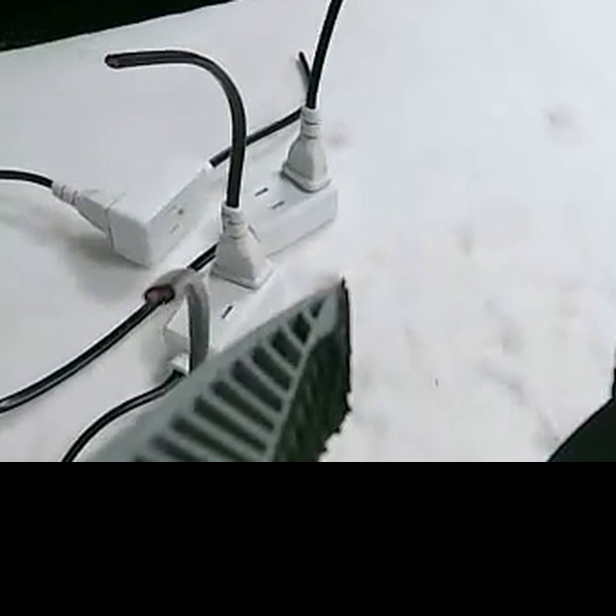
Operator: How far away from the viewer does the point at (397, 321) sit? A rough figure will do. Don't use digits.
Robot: three hundred twenty-one millimetres
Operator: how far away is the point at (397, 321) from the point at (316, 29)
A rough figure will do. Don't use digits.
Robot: one hundred eighty-three millimetres
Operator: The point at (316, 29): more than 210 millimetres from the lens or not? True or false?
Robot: true
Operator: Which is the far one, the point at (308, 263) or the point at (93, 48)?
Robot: the point at (93, 48)
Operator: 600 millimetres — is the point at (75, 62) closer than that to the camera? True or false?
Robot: true
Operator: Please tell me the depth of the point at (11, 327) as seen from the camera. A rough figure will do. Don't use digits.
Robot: three hundred twenty-one millimetres
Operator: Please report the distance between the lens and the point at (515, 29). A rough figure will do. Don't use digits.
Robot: four hundred thirty-six millimetres
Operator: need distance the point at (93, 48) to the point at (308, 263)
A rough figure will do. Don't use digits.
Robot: one hundred seventy-one millimetres
